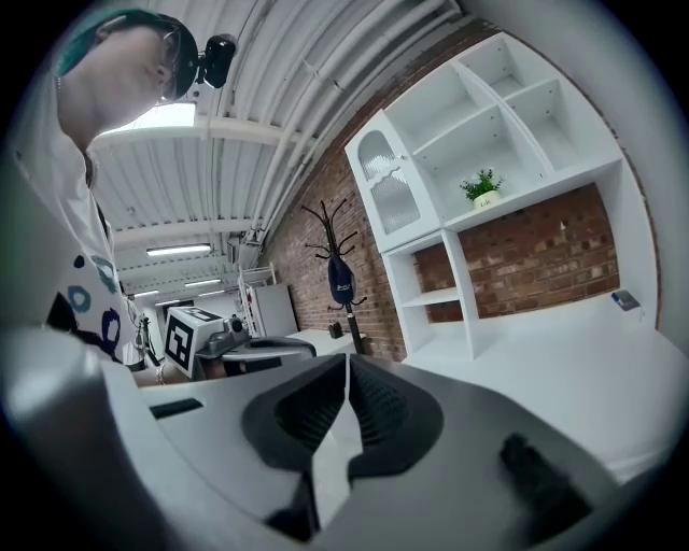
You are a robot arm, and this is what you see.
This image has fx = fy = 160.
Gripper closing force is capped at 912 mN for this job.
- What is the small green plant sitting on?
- The plant is sitting on a shelf of the white cabinet.
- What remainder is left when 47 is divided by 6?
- Dividing 47 by 6 leaves a remainder of 5.
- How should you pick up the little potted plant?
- Grip the pot gently, keeping it upright.
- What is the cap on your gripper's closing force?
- The closing force is capped at 912 mN.
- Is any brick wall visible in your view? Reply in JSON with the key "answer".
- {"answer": "yes"}
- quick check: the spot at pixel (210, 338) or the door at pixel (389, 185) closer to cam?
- The spot at pixel (210, 338).
